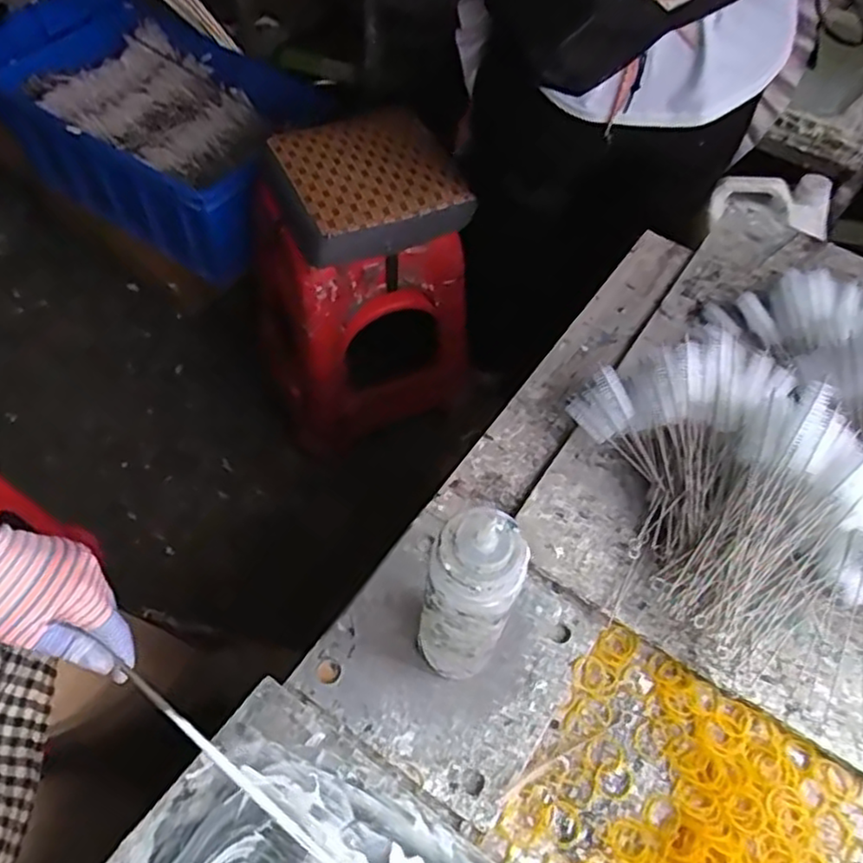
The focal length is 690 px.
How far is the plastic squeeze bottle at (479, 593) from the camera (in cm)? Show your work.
Endpoints: (488, 506), (459, 679)
Real size ≈ 12.5 cm
Size in the image = √((488 − 459)² + (679 − 506)²) = 175 px
Depth = focal length × real size ÷ size in the image = 690 × 12.5 ÷ 175 = 49.3 cm
